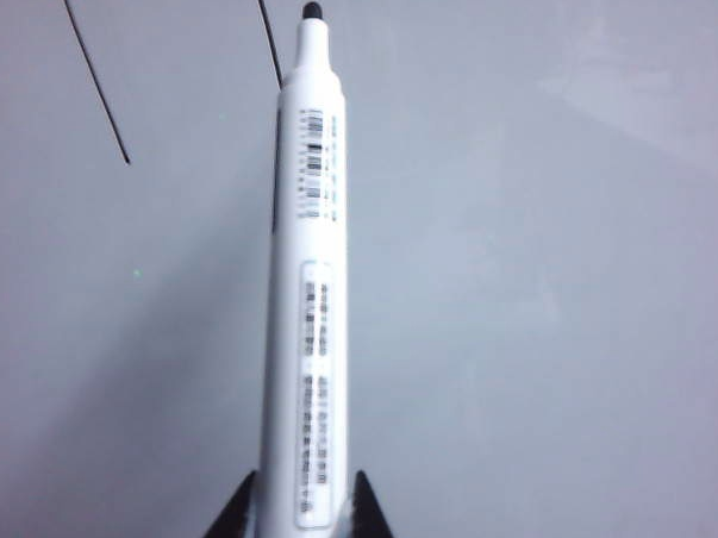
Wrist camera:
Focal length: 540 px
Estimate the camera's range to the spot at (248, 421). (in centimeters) 28.8 cm
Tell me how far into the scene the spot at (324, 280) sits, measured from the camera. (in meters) 0.095 m
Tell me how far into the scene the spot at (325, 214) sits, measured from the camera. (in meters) 0.099 m
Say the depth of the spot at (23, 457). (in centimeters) 32.0 cm
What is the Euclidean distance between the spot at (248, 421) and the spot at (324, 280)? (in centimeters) 21.6 cm
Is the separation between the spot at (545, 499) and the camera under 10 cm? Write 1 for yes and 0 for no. 0
